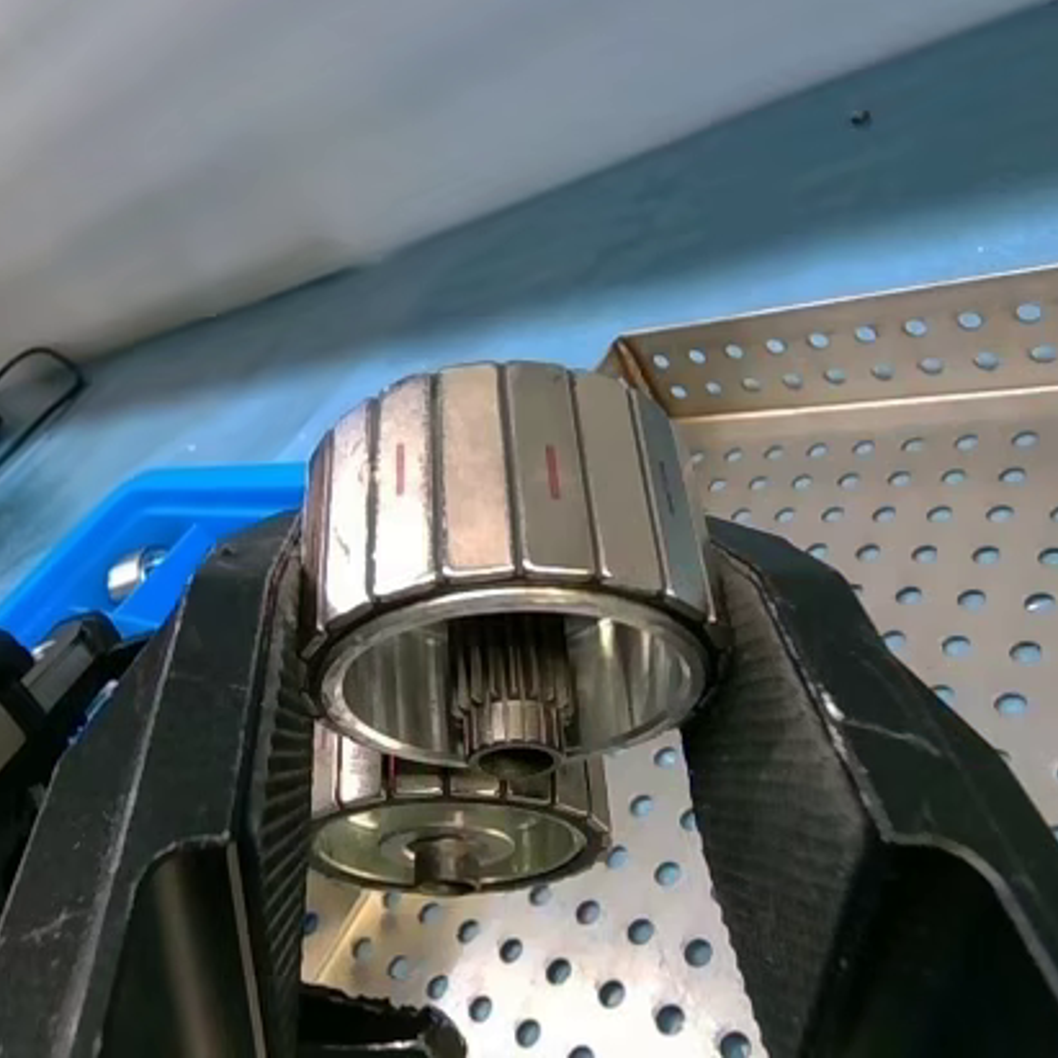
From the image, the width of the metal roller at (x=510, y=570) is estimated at 3.0 cm.
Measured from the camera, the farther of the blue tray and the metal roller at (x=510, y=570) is the blue tray.
